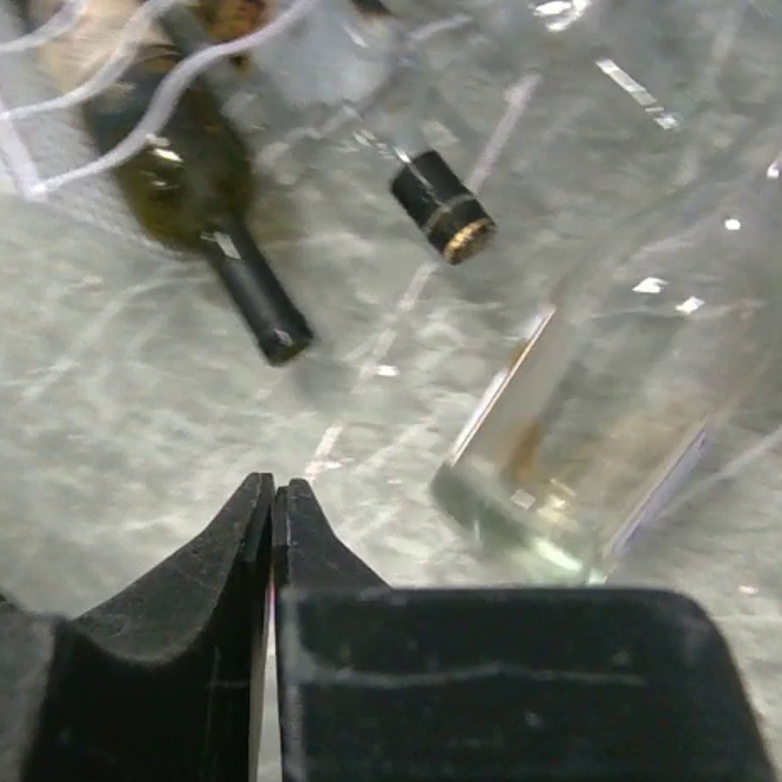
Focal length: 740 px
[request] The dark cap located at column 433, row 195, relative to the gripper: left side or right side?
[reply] Right
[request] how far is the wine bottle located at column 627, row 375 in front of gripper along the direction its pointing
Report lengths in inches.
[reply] Approx. 6.3 inches
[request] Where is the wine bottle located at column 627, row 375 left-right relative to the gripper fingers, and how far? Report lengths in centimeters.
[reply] Right: 16.4 centimeters
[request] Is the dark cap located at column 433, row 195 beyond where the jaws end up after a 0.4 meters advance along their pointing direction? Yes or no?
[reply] No
